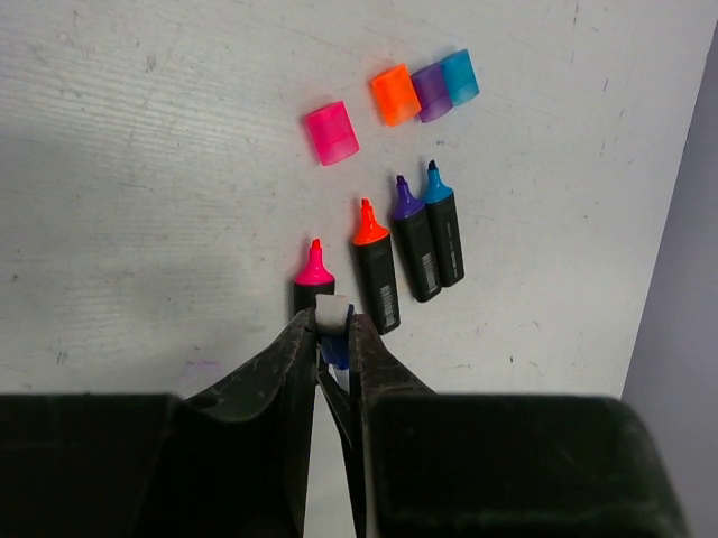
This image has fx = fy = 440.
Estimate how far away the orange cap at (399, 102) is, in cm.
26.6
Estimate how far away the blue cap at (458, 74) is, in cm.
28.7
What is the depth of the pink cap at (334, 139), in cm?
24.8
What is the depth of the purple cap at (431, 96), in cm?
27.6
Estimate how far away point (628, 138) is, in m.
0.463
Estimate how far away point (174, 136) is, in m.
0.223
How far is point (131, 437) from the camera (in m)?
0.033
